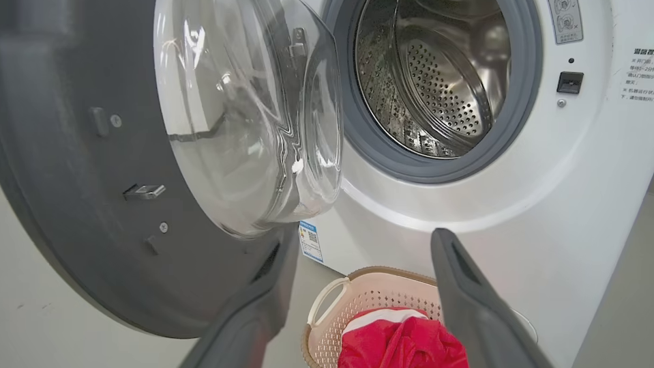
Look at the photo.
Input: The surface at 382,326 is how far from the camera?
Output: 473 mm
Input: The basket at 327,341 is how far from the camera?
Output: 514 mm
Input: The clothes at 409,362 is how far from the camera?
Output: 439 mm
